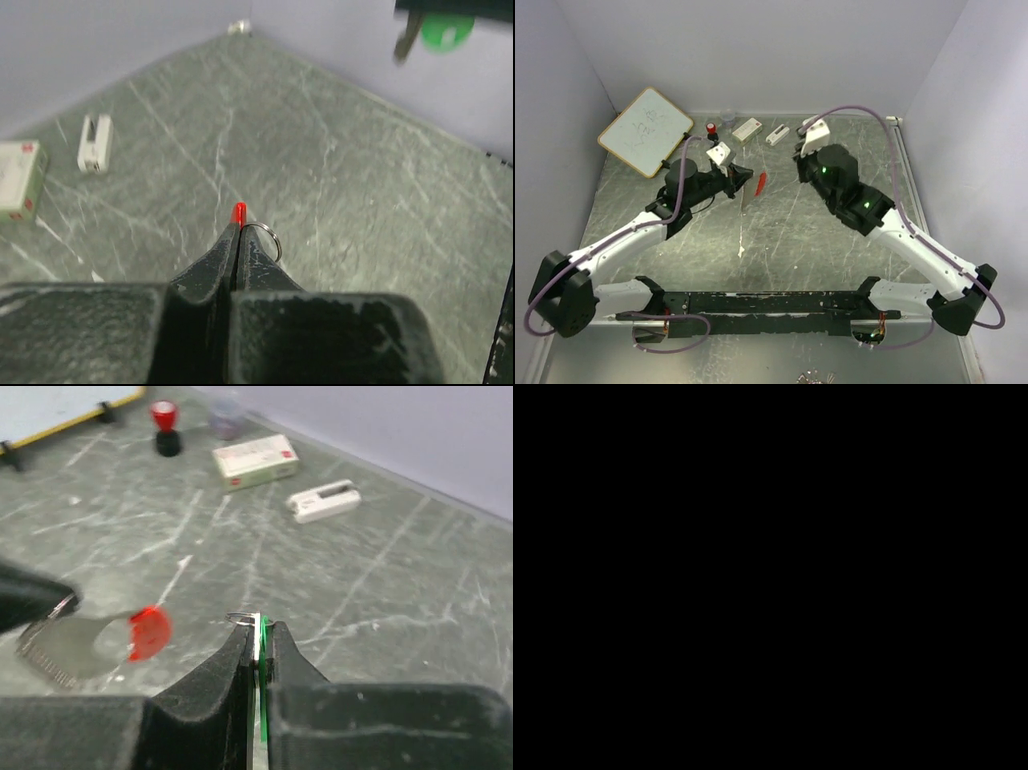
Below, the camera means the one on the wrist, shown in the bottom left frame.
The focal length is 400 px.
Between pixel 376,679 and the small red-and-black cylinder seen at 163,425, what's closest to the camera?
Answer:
pixel 376,679
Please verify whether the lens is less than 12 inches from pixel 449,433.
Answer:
no
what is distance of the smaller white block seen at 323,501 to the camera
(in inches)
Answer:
about 22.2 inches
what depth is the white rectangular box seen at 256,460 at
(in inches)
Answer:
about 22.6 inches
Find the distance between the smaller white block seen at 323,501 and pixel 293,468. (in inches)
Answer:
about 3.0 inches
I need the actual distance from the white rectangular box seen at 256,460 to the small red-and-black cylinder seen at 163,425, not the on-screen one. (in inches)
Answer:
about 5.4 inches
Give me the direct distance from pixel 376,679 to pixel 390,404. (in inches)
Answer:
about 15.1 inches
